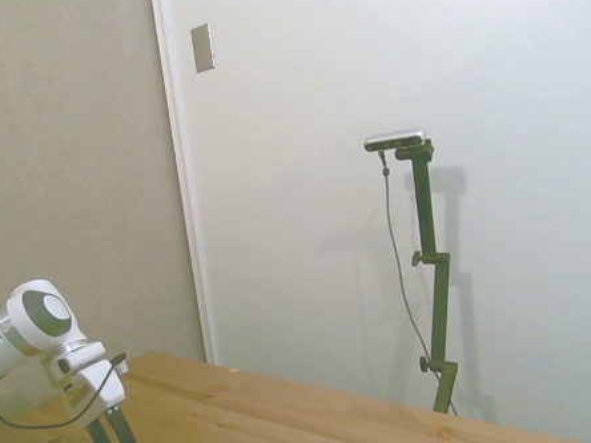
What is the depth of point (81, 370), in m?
0.81
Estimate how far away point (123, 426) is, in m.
0.83
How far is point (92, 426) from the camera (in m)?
0.91
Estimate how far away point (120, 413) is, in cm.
83.5
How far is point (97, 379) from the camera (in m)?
0.80
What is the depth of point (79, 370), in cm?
80.9
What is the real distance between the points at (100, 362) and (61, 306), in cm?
11.0
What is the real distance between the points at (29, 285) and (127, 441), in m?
0.30
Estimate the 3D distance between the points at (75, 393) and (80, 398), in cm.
2.3
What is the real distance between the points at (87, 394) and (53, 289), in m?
0.19
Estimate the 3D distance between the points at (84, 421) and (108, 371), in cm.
14.0
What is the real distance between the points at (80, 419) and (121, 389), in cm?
15.1
